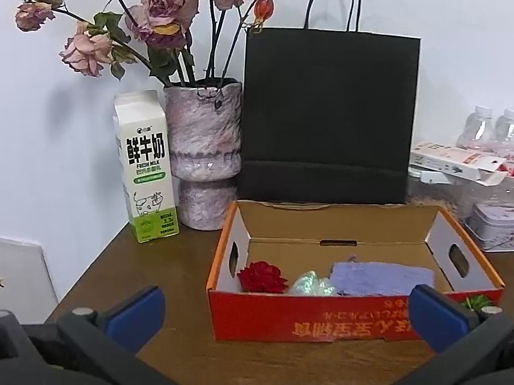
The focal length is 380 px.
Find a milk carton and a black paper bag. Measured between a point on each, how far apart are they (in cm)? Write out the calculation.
Milk carton: at (140, 122), depth ≈ 52.4 cm
Black paper bag: at (328, 110), depth ≈ 54.4 cm
Gap in the image plane ≈ 27.4 cm
Depth gap = 54.4 - 52.4 = 2.0 cm
Straight-line distance = √(gap in the image plane² + depth gap²) = √(27.4² + 2.0²) = 27.5 cm
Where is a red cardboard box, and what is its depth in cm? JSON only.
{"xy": [296, 237], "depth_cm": 60.0}
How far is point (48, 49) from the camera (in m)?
0.638
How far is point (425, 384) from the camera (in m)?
0.063
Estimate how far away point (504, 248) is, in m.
0.575
